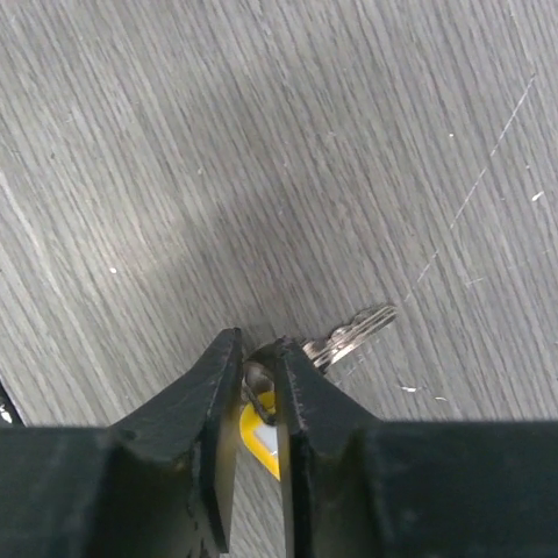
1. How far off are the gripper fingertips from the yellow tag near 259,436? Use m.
0.028 metres.
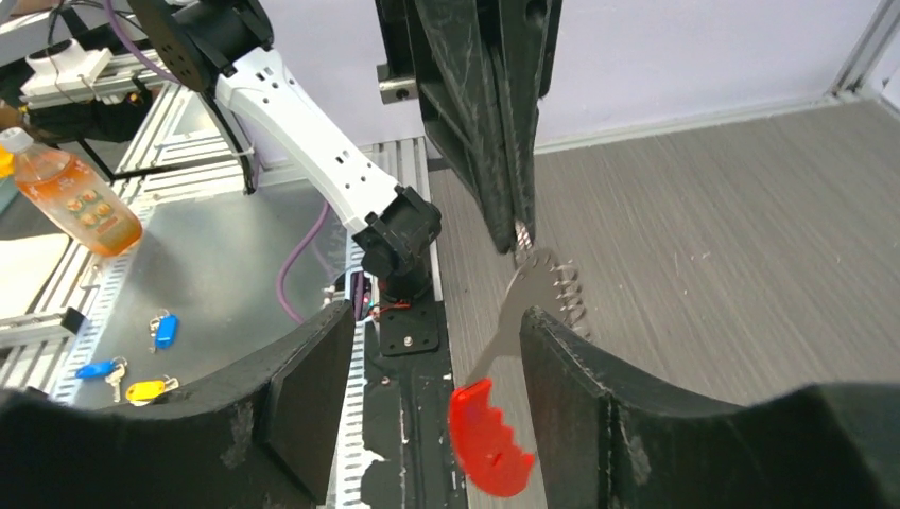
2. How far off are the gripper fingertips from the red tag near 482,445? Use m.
0.077 metres.
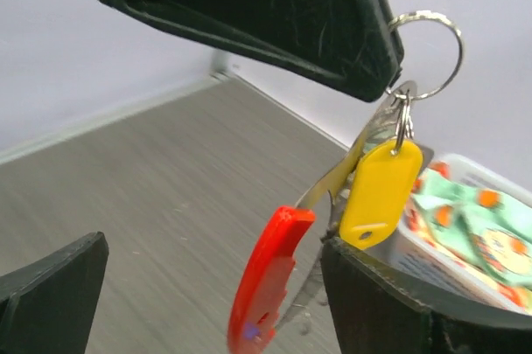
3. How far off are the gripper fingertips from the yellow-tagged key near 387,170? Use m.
0.069 metres.
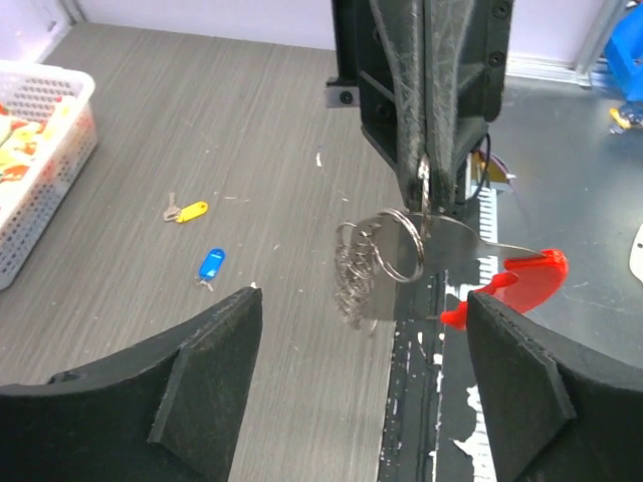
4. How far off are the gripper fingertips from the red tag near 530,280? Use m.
0.064 metres.
